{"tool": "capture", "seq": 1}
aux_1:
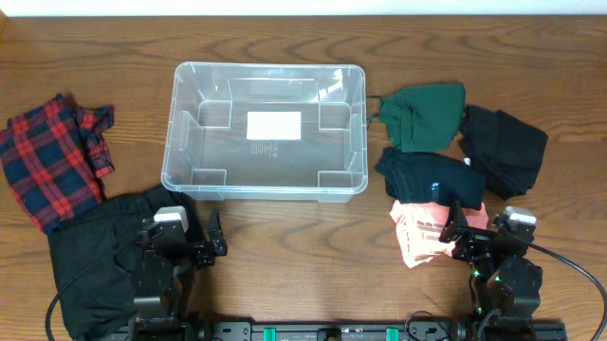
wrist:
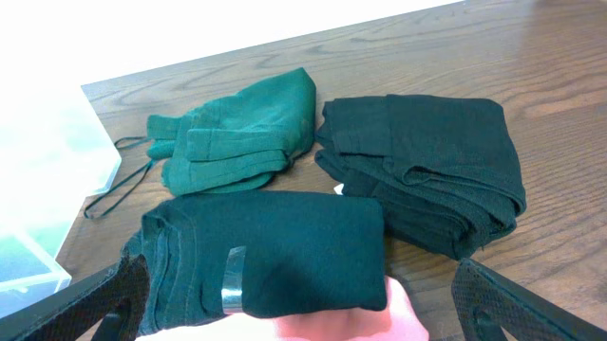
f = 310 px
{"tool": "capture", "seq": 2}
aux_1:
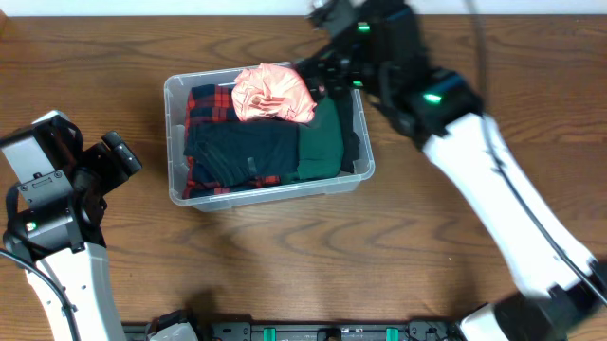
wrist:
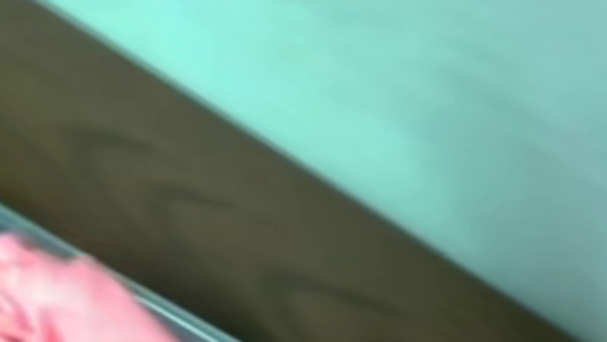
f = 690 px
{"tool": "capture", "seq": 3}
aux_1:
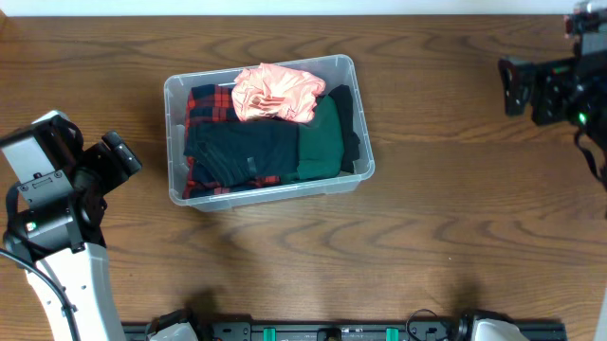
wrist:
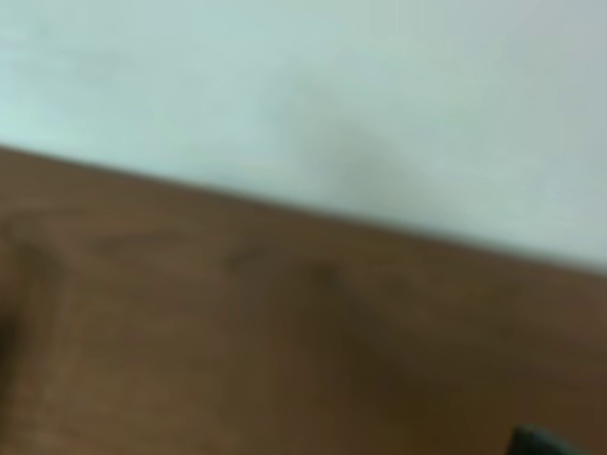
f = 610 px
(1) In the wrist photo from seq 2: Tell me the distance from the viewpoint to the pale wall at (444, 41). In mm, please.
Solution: roughly 453 mm
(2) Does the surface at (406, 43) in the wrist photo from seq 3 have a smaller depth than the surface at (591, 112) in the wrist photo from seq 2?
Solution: nope
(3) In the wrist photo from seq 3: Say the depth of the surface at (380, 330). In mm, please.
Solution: roughly 611 mm
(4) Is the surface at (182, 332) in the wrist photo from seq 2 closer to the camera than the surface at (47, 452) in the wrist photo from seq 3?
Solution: yep
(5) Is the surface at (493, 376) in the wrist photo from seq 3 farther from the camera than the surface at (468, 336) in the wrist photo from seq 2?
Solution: yep
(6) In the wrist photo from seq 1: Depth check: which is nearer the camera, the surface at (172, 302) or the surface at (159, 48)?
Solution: the surface at (172, 302)
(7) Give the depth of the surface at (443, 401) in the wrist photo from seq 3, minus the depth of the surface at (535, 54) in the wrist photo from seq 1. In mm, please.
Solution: 171 mm
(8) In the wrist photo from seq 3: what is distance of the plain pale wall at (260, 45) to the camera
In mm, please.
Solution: roughly 541 mm
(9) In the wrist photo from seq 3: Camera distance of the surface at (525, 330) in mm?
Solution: roughly 647 mm
